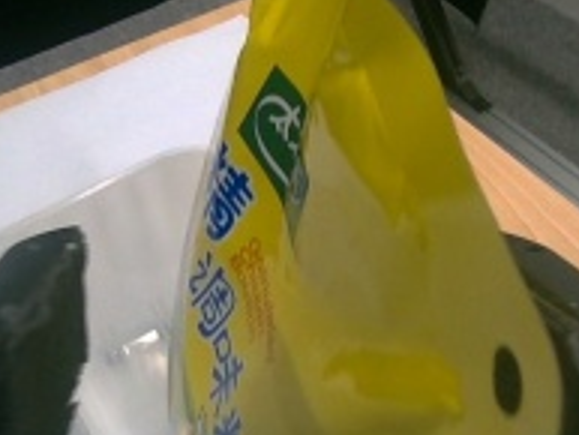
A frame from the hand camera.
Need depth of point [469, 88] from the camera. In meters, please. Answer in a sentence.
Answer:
Point [469, 88] has a depth from the camera of 1.386 m.
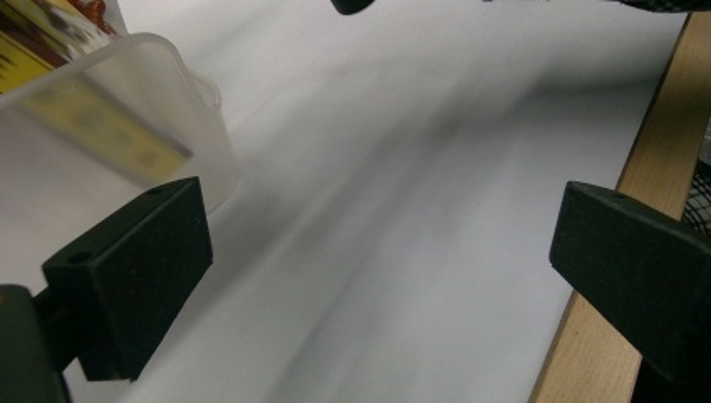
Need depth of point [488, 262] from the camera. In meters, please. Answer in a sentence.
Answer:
Point [488, 262] has a depth from the camera of 0.157 m.
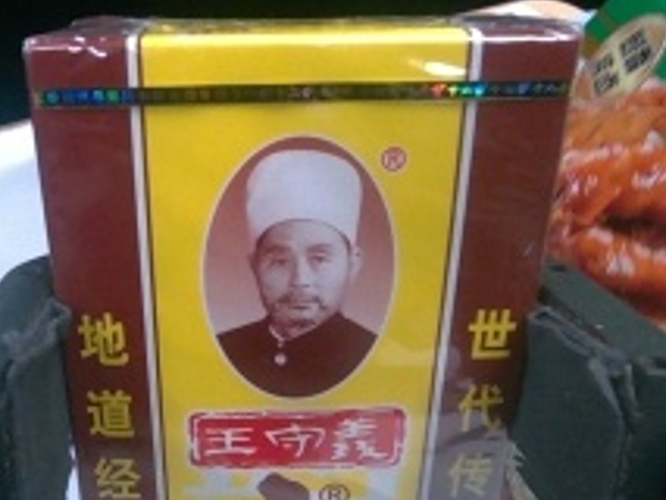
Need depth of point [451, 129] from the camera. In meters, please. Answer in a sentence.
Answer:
Point [451, 129] has a depth from the camera of 0.080 m.
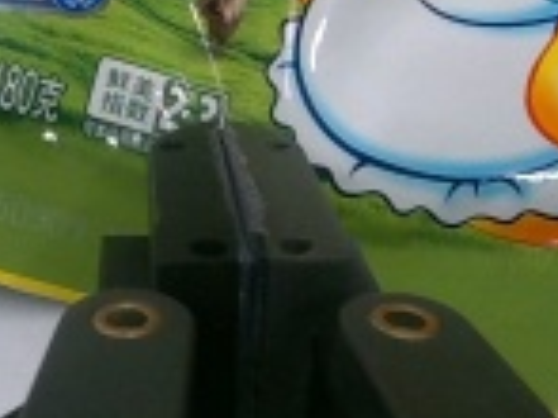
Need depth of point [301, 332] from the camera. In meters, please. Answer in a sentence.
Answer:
Point [301, 332] has a depth from the camera of 0.080 m.
